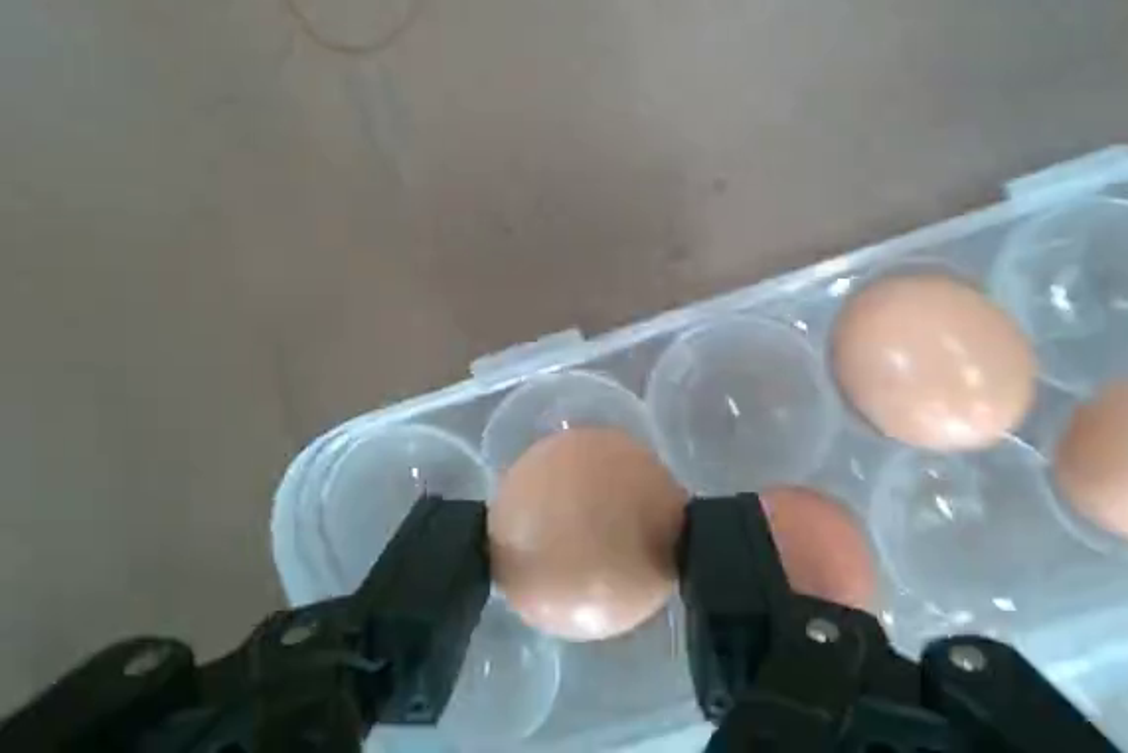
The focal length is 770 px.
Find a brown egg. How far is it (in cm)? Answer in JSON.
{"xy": [585, 516], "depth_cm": 12.4}
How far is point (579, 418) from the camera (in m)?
0.217
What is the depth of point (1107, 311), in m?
0.205
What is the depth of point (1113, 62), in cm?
21.7
